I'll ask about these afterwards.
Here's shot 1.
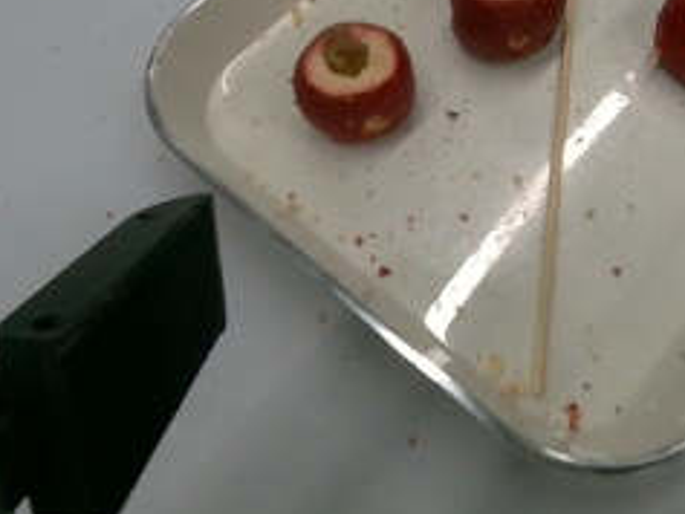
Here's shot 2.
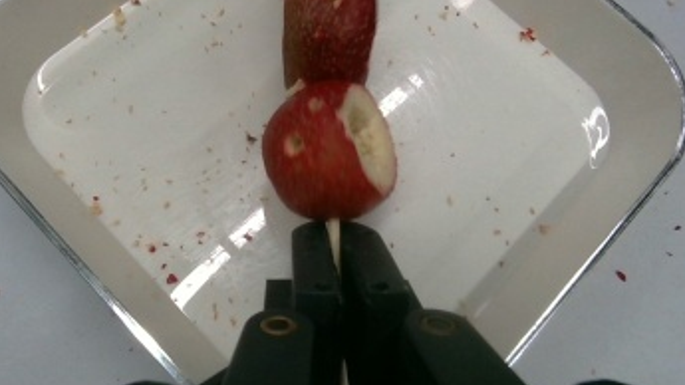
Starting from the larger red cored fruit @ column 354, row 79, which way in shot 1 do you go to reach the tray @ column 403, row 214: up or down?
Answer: down
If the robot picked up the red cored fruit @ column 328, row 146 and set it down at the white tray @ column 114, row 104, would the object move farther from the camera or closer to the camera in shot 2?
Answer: farther
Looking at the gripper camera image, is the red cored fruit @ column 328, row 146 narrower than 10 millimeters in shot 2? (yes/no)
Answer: no
